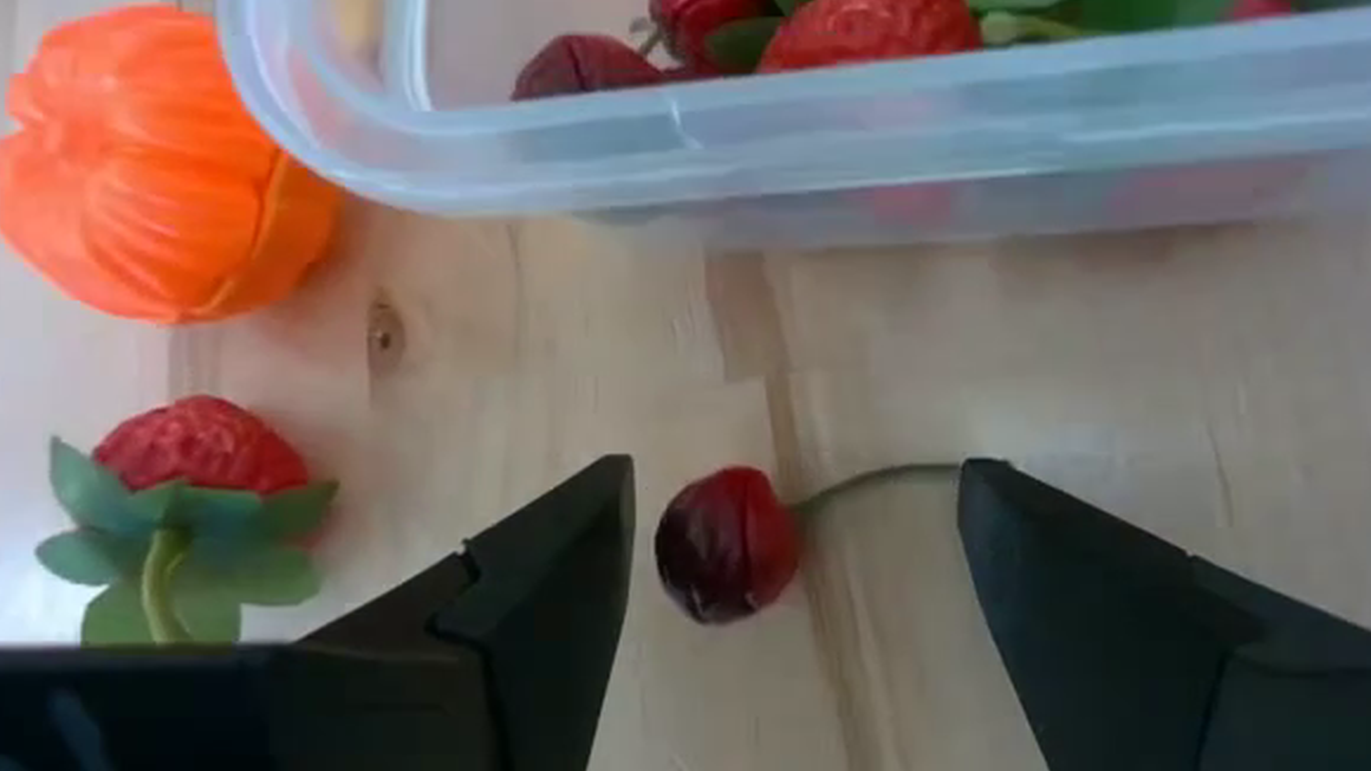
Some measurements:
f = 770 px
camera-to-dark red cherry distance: 106 millimeters
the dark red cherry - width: 21 millimeters
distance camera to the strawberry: 113 millimeters
